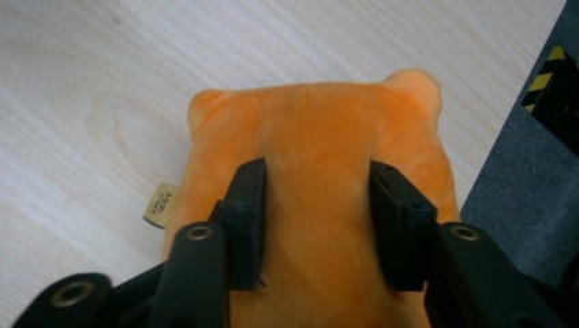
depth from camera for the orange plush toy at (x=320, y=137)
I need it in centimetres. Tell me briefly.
In this image, the depth of the orange plush toy at (x=320, y=137) is roughly 9.8 centimeters.

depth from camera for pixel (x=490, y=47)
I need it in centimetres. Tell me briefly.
In this image, the depth of pixel (x=490, y=47) is roughly 24.1 centimeters.

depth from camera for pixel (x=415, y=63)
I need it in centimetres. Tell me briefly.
In this image, the depth of pixel (x=415, y=63) is roughly 22.0 centimeters.

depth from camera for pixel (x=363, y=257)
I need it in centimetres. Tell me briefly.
In this image, the depth of pixel (x=363, y=257) is roughly 8.1 centimeters.

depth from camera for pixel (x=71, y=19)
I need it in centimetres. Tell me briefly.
In this image, the depth of pixel (x=71, y=19) is roughly 16.8 centimeters.

